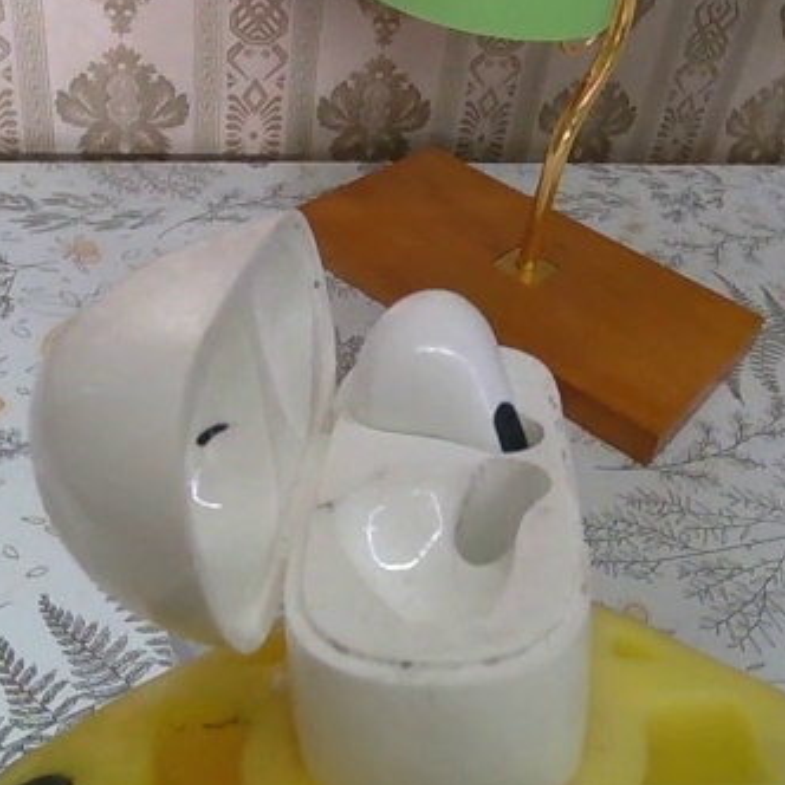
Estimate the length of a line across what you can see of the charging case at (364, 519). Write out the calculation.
Physical span ~ 4.5 cm
Edge pixels: (130, 277), (583, 746)
Apparent span = sqrt((583 - 130)**2 + (746 - 277)**2) = 652 px
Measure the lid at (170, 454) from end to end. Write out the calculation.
Physical span ~ 2.9 cm
Edge pixels: (138, 612), (216, 237)
Apparent span = sqrt((216 - 138)**2 + (612 - 237)**2) = 383 px
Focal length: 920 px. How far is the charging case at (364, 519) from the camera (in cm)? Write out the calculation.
Distance from the camera = focal length * physical span / apparent span = 920 * 4.5 / 652 = 6.3 cm
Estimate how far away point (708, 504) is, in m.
0.369
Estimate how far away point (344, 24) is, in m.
0.511
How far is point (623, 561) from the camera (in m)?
0.339
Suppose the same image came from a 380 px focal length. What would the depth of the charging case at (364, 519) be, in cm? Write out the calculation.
Distance from the camera = focal length * physical span / apparent span = 380 * 4.5 / 652 = 2.6 cm
